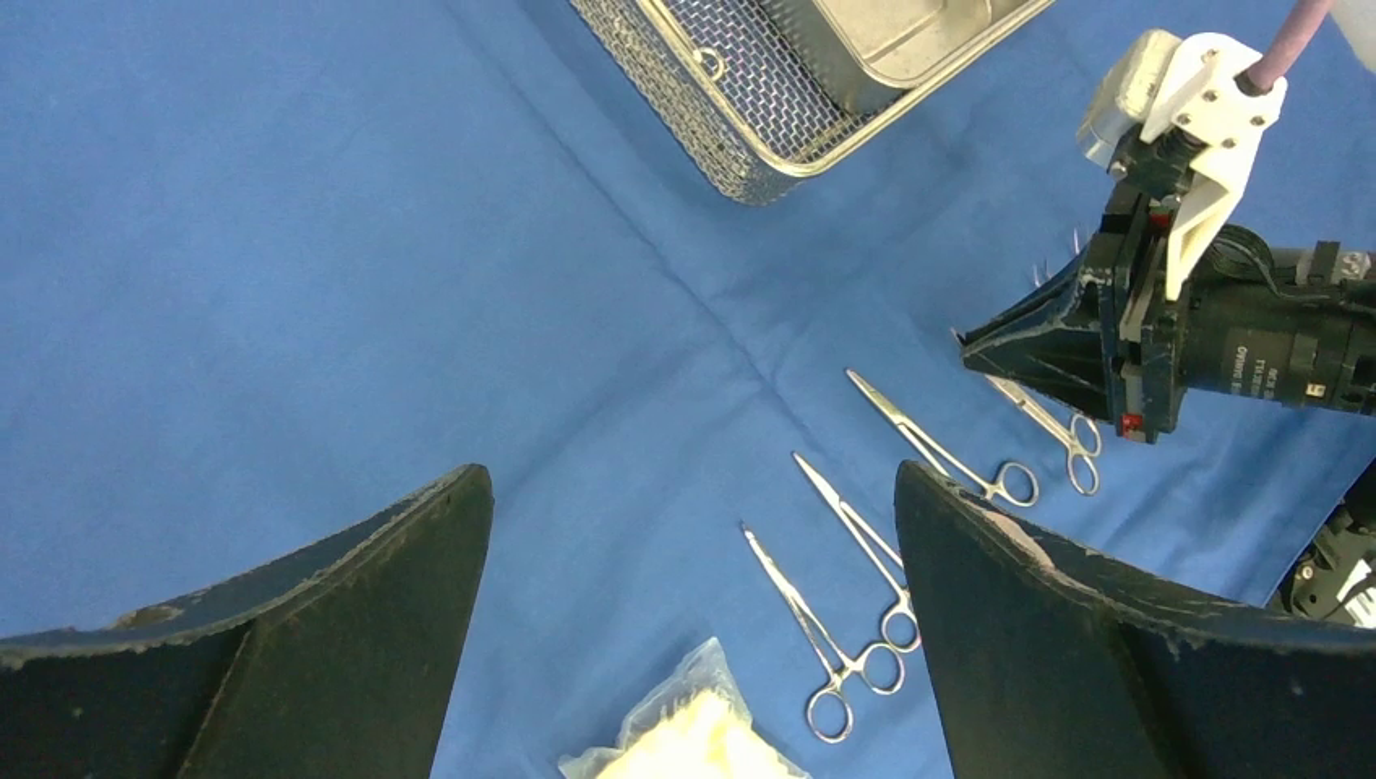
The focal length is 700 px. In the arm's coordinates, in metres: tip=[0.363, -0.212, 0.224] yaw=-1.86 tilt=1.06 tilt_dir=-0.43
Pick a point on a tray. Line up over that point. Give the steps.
Tray: pixel (747, 133)
Going straight down, the gripper lands at: (594, 495)
Error right in the image ≈ 0.060 m
Error up in the image ≈ 0.161 m
Image right, in the arm's axes = (cos(yaw), sin(yaw)) = (cos(-1.86), sin(-1.86)) = (-0.285, -0.958)
Image up, in the arm's axes = (-sin(yaw), cos(yaw)) = (0.958, -0.285)
Move = error right · image right + error up · image up = 0.060 · (-0.285, -0.958) + 0.161 · (0.958, -0.285) = (0.137, -0.103) m
Goal = tip + move = (0.363, -0.212) + (0.137, -0.103) = (0.500, -0.315) m
Distance to move = √(0.137² + (-0.103)²) = 0.171 m
Lined up before the move (within 0.02 m)? 0.171 ≥ 0.02, so no
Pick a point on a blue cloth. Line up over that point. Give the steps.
Blue cloth: pixel (385, 263)
Going straight down, the gripper lands at: (594, 495)
Error right in the image ≈ -0.102 m
Error up in the image ≈ 0.111 m
Image right, in the arm's axes = (cos(yaw), sin(yaw)) = (cos(-1.86), sin(-1.86)) = (-0.285, -0.958)
Image up, in the arm's axes = (-sin(yaw), cos(yaw)) = (0.958, -0.285)
Move = error right · image right + error up · image up = -0.102 · (-0.285, -0.958) + 0.111 · (0.958, -0.285) = (0.135, 0.066) m
Goal = tip + move = (0.363, -0.212) + (0.135, 0.066) = (0.498, -0.146) m
Distance to move = √(0.135² + 0.066²) = 0.150 m
Lined up before the move (within 0.02 m)? 0.150 ≥ 0.02, so no
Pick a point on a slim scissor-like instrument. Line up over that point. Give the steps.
Slim scissor-like instrument: pixel (852, 664)
Going straight down, the gripper lands at: (594, 495)
Error right in the image ≈ 0.138 m
Error up in the image ≈ -0.089 m
Image right, in the arm's axes = (cos(yaw), sin(yaw)) = (cos(-1.86), sin(-1.86)) = (-0.285, -0.958)
Image up, in the arm's axes = (-sin(yaw), cos(yaw)) = (0.958, -0.285)
Move = error right · image right + error up · image up = 0.138 · (-0.285, -0.958) + (-0.089) · (0.958, -0.285) = (-0.125, -0.107) m
Goal = tip + move = (0.363, -0.212) + (-0.125, -0.107) = (0.238, -0.319) m
Distance to move = √((-0.125)² + (-0.107)²) = 0.165 m
Lined up before the move (within 0.02 m)? 0.165 ≥ 0.02, so no
